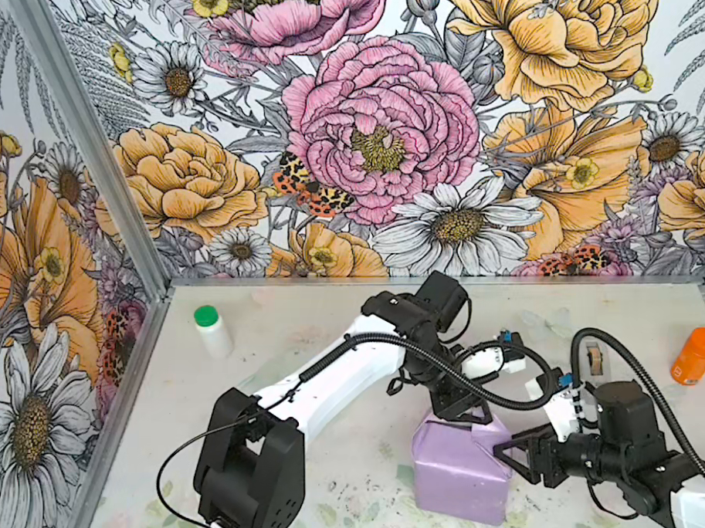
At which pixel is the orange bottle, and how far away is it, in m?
(698, 351), 1.020 m
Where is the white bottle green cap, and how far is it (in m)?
(211, 327), 1.057 m
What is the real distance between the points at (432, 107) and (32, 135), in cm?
62.2
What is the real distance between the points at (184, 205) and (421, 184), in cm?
46.5
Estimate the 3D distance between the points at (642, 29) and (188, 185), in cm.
82.7
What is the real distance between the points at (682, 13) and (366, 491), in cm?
88.5
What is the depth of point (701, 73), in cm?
95.7
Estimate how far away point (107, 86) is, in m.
0.960
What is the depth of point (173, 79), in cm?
95.6
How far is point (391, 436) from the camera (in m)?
1.018
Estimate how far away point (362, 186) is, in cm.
111.4
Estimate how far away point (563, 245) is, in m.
1.223
